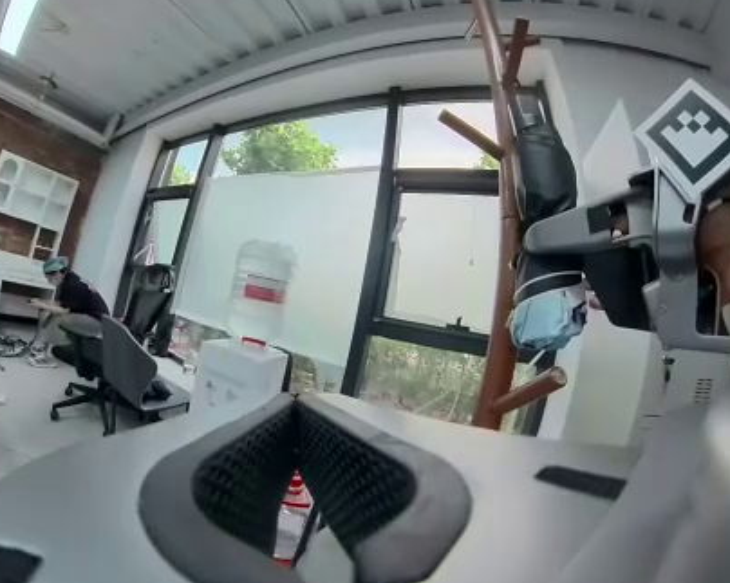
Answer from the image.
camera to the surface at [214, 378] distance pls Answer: 38.5 in, roughly.
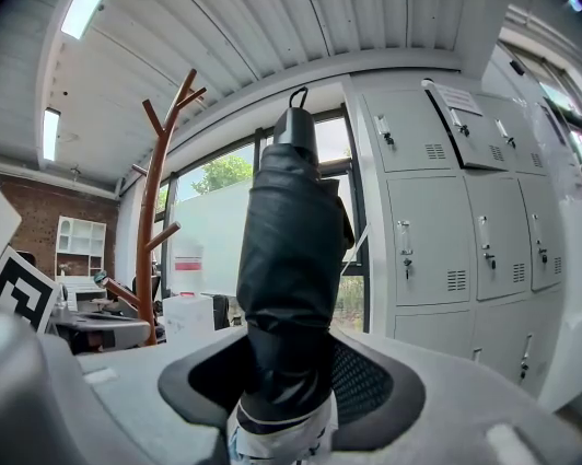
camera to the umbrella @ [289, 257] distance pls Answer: 3.1 in, roughly.
